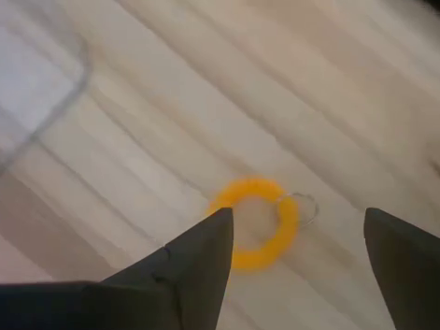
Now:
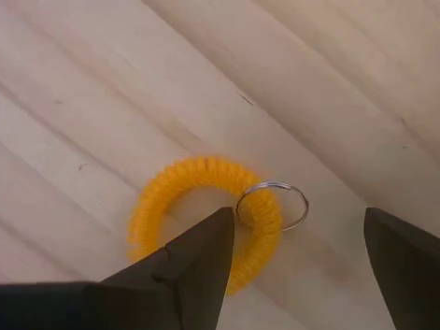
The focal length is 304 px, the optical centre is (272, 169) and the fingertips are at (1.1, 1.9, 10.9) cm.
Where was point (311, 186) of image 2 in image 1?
[320, 197]
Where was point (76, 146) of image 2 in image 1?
[172, 170]
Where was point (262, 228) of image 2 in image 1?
[288, 222]
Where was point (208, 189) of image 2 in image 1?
[254, 198]
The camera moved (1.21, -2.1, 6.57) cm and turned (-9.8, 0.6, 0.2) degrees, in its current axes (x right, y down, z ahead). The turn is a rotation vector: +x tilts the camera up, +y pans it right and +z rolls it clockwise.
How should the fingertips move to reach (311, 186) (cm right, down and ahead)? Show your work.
In image 1: (320, 197)
Lens distortion: small
Without the rotation = (320, 197) rotated by (9.8, -0.6, -0.2) degrees = (317, 145)
Shift in y = 145 - 186 = -41 px
Pixels from centre = 145 - 169 = -24 px
Depth = (focal length * move down - pixels from centre * move ahead) / shift = (304 * (-2.1) - (-24) * 6.57) / (-41) = (-638.4 - (-157.68)) / (-41) = -480.72 / (-41) = 11.7 cm
Right of the camera = (x - centre x) * depth / focal length = (311 - 272) * 11.7 / 304 = 1.5 cm
Down from the camera = (y - centre y) * depth / focal length = (186 - 169) * 11.7 / 304 = 0.7 cm
From the fingertips = (right, down, depth) - fingertips = (1.5, 0.7, 11.7) - (1.1, 1.9, 10.9) = (0.4, -1.2, 0.8) cm
Is that point where the fingertips would close? maybe
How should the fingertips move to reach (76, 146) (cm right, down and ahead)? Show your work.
In image 1: (172, 170)
Lens distortion: small
Without the rotation = (172, 170) rotated by (9.8, -0.6, -0.2) degrees = (167, 118)
Shift in x = 167 - 76 = 91 px
Pixels from centre = 167 - 272 = -105 px
Depth = (focal length * move right - pixels from centre * move ahead) / shift = (304 * 1.21 - (-105) * 6.57) / 91 = (367.84 - (-689.85)) / 91 = 1057.69 / 91 = 11.6 cm
Right of the camera = (x - centre x) * depth / focal length = (76 - 272) * 11.6 / 304 = -7.5 cm
Down from the camera = (y - centre y) * depth / focal length = (146 - 169) * 11.6 / 304 = -0.9 cm
From the fingertips = (right, down, depth) - fingertips = (-7.5, -0.9, 11.6) - (1.1, 1.9, 10.9) = (-8.6, -2.8, 0.7) cm
Is that point where the fingertips would close? no
